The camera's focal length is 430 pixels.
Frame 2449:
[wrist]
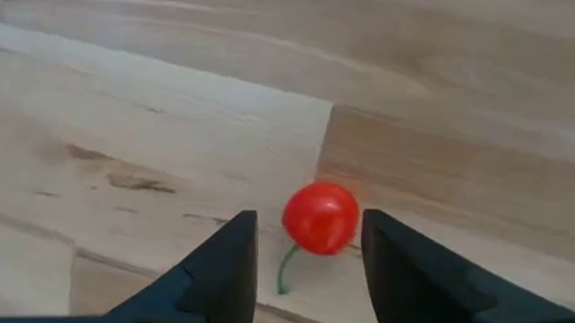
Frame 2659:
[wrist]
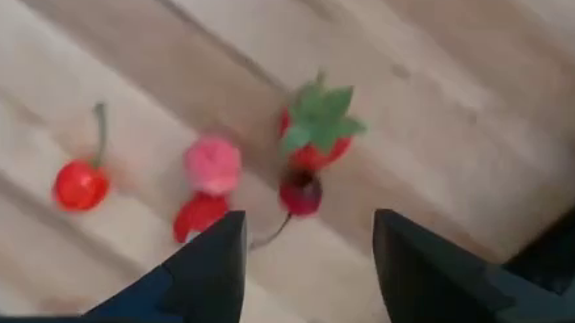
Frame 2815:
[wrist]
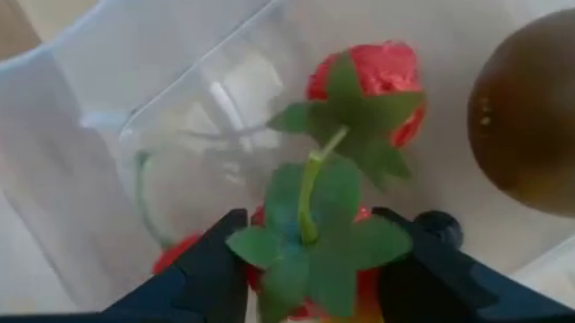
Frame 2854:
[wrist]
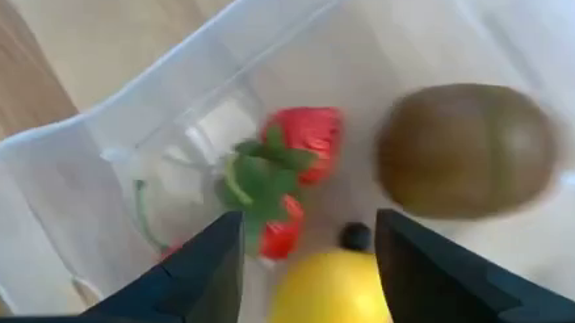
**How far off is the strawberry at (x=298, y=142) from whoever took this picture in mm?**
~150 millimetres

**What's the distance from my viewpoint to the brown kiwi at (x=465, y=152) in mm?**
~145 millimetres

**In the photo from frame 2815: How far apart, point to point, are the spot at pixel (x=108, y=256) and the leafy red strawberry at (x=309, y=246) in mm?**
~97 millimetres

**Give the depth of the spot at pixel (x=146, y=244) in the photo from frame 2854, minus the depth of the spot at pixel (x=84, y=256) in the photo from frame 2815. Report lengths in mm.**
43 millimetres

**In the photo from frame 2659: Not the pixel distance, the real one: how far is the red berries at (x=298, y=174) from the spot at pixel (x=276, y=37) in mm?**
~67 millimetres

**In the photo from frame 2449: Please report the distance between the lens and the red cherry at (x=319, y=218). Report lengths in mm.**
~149 millimetres

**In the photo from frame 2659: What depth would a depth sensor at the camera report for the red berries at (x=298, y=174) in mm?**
~212 millimetres

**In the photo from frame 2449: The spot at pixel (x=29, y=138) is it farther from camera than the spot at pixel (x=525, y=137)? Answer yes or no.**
yes

